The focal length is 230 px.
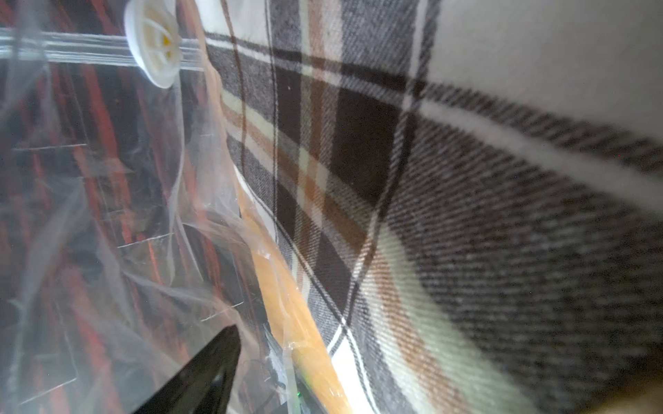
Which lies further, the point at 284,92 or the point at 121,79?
the point at 121,79

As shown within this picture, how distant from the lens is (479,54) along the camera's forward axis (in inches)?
2.44

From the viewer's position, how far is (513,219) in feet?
0.209

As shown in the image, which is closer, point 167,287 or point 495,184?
point 495,184

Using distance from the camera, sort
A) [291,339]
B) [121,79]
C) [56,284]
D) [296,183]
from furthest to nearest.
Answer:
[121,79] > [56,284] > [291,339] > [296,183]

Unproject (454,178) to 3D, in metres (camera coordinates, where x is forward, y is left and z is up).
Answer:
(0.076, -0.040, 0.008)

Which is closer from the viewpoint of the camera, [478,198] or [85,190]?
[478,198]

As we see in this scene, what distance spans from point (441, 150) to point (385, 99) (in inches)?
1.23

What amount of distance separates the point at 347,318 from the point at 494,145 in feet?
0.433

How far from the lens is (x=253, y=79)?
20.2 centimetres

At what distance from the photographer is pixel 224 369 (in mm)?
89

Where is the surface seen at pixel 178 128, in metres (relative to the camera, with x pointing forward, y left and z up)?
(0.623, 0.415, 0.194)

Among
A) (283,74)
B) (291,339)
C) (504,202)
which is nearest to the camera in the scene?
(504,202)

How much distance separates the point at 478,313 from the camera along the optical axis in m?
0.076

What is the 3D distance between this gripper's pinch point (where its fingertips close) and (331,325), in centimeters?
9.5

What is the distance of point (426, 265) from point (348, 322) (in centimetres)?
8.8

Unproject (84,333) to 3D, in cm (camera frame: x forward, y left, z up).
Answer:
(50.9, 54.6, -26.3)

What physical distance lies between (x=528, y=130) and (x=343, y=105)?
0.253 ft

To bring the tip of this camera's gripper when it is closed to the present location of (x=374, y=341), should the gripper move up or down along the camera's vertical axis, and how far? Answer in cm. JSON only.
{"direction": "down", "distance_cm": 2.0}

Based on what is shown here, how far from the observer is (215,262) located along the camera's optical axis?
644 millimetres

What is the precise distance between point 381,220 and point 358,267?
1.43 inches

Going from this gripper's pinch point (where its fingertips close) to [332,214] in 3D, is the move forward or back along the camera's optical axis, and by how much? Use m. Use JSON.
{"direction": "forward", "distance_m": 0.052}

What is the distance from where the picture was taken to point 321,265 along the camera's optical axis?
0.584 feet

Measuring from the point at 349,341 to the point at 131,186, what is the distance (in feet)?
2.174

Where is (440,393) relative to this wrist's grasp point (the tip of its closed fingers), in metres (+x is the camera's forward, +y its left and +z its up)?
(-0.003, -0.043, -0.019)

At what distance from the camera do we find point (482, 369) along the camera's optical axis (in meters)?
0.073

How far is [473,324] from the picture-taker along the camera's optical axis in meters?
0.077
